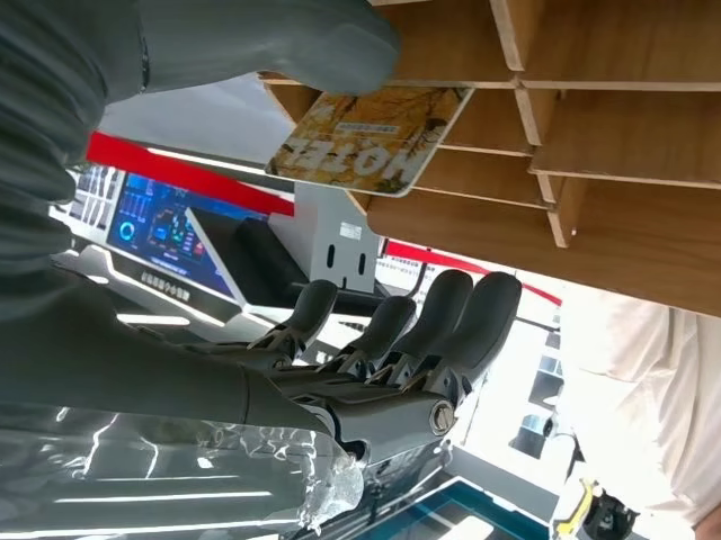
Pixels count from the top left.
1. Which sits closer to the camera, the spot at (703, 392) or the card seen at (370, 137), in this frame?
That would be the card seen at (370, 137).
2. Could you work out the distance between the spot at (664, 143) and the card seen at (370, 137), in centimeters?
Looks like 8.1 centimeters.
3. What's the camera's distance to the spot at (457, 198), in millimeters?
227 millimeters.
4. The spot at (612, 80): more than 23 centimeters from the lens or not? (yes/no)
No.
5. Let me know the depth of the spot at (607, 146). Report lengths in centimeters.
13.7 centimeters, roughly.
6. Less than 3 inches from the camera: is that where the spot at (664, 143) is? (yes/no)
No.
